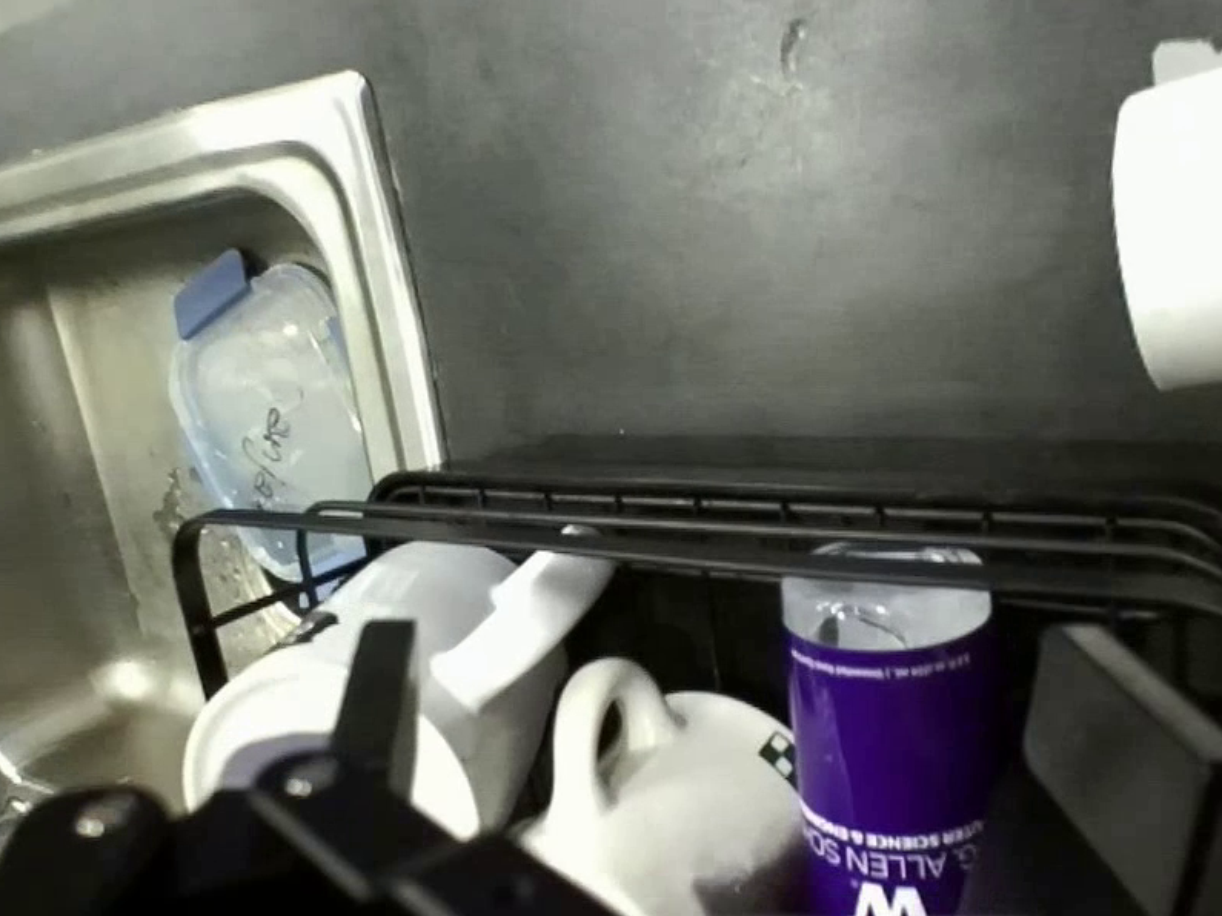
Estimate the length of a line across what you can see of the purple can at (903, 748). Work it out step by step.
Physical span ≈ 4.8 cm
Endpoints: (796, 756), (1000, 742)
Span in pixels = √((1000 − 796)² + (756 − 742)²) = 204 px
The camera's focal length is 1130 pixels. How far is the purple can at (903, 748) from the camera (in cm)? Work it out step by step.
Distance = focal length × physical span ÷ span in pixels = 1130 × 4.8 ÷ 204 = 26.6 cm
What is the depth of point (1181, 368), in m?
0.24
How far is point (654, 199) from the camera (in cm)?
36.5
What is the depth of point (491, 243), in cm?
41.0
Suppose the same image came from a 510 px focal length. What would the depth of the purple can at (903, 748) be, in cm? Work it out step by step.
Distance = focal length × physical span ÷ span in pixels = 510 × 4.8 ÷ 204 = 12.0 cm
